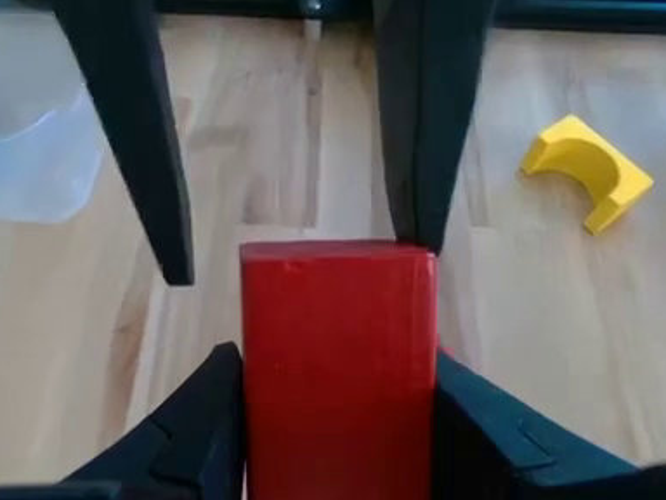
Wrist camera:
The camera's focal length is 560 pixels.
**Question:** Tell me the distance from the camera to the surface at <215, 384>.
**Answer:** Looking through the camera, the surface at <215, 384> is about 8.5 centimeters away.

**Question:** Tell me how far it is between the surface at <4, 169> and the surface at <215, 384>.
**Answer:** The vector from the surface at <4, 169> to the surface at <215, 384> has a length of 24.0 centimeters.

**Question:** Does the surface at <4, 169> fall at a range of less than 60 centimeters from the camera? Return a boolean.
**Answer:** true

